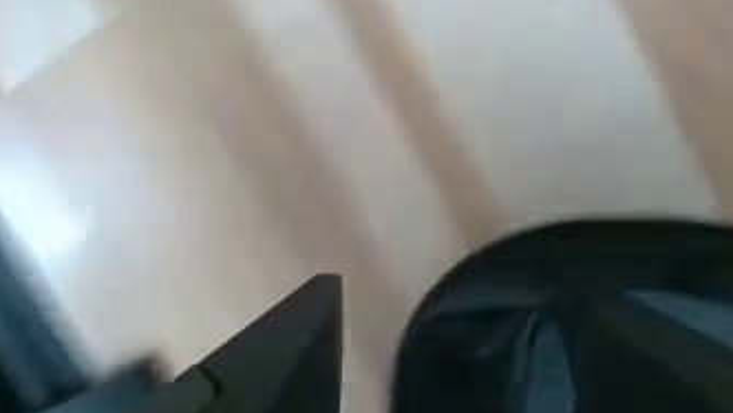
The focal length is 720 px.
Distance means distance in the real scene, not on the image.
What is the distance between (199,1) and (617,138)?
82mm

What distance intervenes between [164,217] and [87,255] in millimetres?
23

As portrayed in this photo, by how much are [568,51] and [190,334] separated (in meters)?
0.101

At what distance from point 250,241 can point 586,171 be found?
6.9 centimetres

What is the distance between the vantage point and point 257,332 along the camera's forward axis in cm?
8.5

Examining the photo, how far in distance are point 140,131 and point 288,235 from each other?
38 millimetres

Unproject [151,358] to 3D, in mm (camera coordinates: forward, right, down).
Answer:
(167, -49, 35)

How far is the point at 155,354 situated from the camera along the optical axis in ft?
0.545

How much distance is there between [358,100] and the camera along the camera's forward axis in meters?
0.134

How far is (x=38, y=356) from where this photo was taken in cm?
17.6

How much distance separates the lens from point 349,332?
0.150 metres

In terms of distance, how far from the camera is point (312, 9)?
5.17 inches

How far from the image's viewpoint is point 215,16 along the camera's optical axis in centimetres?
13.7

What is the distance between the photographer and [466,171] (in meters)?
0.133

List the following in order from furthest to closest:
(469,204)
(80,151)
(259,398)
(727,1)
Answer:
(80,151), (469,204), (727,1), (259,398)

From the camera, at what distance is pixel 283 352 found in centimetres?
7.9

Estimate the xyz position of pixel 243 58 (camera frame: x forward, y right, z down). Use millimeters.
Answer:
(138, -24, -29)

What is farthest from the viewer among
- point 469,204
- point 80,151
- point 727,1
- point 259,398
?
point 80,151

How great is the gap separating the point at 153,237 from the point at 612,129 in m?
0.097

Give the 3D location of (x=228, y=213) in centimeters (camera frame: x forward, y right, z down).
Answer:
(14.9, -2.8, 0.1)

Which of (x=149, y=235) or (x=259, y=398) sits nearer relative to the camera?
(x=259, y=398)

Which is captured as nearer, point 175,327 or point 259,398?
point 259,398
